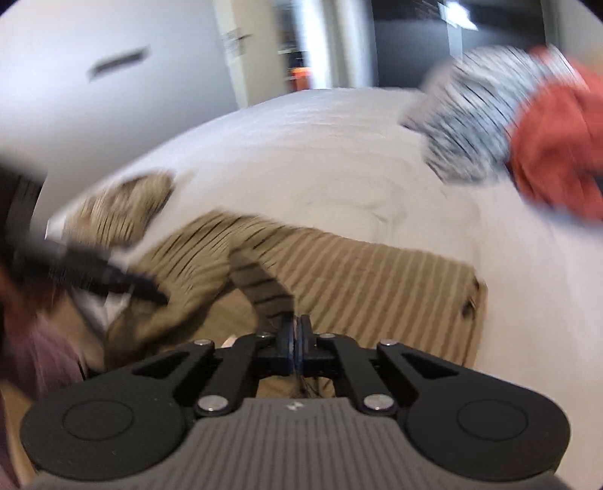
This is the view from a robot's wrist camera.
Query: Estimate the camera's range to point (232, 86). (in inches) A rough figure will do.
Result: 80 inches.
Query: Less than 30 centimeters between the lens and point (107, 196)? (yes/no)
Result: No.
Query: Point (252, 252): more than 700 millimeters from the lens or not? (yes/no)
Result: No.
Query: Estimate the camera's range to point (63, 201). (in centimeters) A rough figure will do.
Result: 126 centimeters.
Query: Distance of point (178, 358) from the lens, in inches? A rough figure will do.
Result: 3 inches.
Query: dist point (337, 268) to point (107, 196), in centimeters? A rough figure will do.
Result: 54 centimeters.
